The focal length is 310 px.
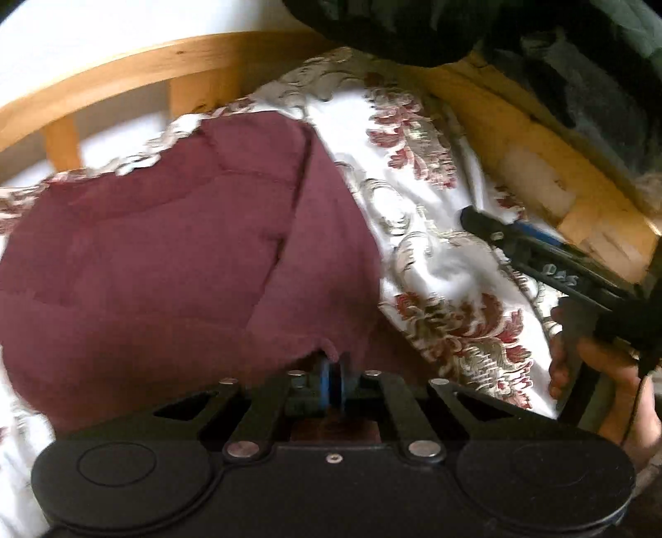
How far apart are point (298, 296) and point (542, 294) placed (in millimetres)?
273

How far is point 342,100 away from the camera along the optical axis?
0.36m

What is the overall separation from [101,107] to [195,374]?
366 mm

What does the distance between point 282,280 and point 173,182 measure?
16.8 cm

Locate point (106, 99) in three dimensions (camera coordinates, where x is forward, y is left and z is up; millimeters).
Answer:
(266, 300, 242)

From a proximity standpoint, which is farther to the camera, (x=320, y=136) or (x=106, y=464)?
(x=320, y=136)

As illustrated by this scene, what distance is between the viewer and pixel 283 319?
27.5 cm

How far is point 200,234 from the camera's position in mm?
274

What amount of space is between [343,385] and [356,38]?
12.27 inches

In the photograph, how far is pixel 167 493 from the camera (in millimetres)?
41

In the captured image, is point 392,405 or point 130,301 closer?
point 392,405

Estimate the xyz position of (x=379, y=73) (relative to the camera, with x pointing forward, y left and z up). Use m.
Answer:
(0.365, -0.063, 0.301)

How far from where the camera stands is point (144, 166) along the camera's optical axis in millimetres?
303

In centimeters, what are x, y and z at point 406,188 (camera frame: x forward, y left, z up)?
(35.5, -8.6, 11.5)

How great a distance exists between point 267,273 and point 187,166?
0.17m

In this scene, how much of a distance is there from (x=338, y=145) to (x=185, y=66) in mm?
243

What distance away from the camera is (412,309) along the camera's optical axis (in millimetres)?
327

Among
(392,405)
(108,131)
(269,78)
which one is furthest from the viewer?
(269,78)

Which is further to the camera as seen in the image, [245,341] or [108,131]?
[108,131]

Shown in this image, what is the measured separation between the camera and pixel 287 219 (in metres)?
0.30

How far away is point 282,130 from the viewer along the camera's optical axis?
33.3 cm

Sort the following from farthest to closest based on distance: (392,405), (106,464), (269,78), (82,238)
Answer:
(269,78), (82,238), (392,405), (106,464)

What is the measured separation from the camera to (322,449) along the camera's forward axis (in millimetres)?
60
